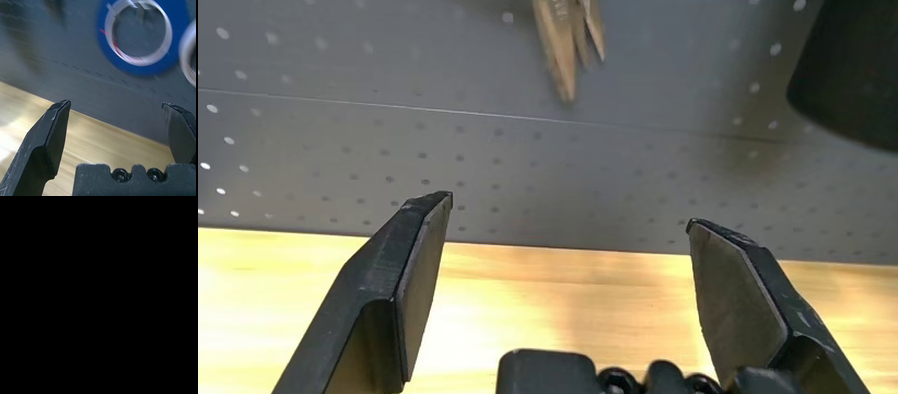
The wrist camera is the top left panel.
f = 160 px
Q1. Find the distance between the spot at (x=94, y=53) and the camera. Round it. Say it as you would aloud.
A1. Twenty-six centimetres

Q2. Next: depth of the spot at (x=26, y=129) minus depth of the spot at (x=31, y=158). Round it. Say it as you would aloud.
A2. Thirty-one centimetres

Q3. Is it the spot at (x=8, y=143) or the blue tape roll at (x=144, y=34) that's farther from the camera?
A3. The spot at (x=8, y=143)

Q4. how much farther is the spot at (x=71, y=57) compared to the spot at (x=90, y=166)
Round it. Say it as you would aloud.
A4. Twenty-three centimetres

Q5. Checking: how far is the spot at (x=156, y=34) from my camera right now? Round it. Say it as you would aloud.
A5. Nineteen centimetres

Q6. Estimate how far the blue tape roll at (x=144, y=34) lies from the spot at (x=90, y=166) in the physical scene. Round it. Say it as you would aloud.
A6. Eighteen centimetres

